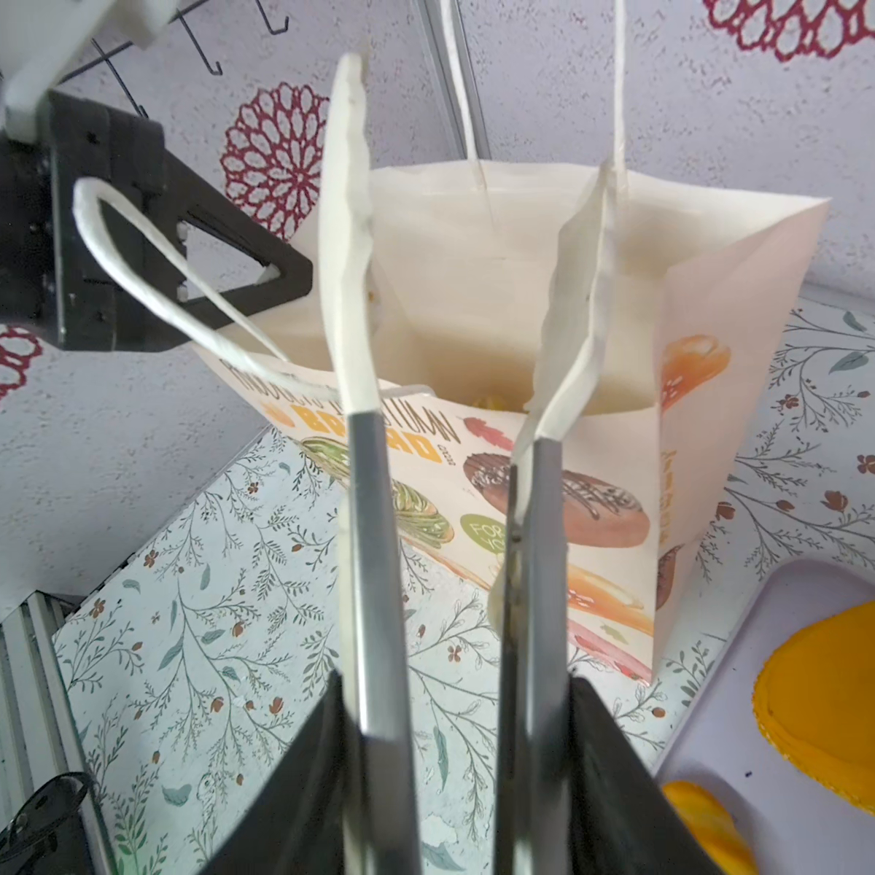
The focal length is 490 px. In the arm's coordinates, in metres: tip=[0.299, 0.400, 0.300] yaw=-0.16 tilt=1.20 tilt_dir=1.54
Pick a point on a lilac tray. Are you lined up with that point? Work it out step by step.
Lilac tray: at (805, 833)
Going straight down, the gripper lands at: (457, 705)
Gap right in the picture: about 0.107 m
Gap up in the picture: about -0.008 m
Picture right, in the arm's axes = (cos(yaw), sin(yaw)) = (cos(-0.16), sin(-0.16)) = (0.987, -0.159)
Picture up, in the arm's axes = (-sin(yaw), cos(yaw)) = (0.159, 0.987)
Move = gap right * picture right + gap up * picture up = 0.107 * (0.987, -0.159) + (-0.008) * (0.159, 0.987) = (0.104, -0.025) m
New position = tip + move = (0.299, 0.400) + (0.104, -0.025) = (0.403, 0.375) m
Distance to move = sqrt(0.104^2 + (-0.025)^2) = 0.107 m
Lined up (within 0.02 m)? 0.107 >= 0.02, so no
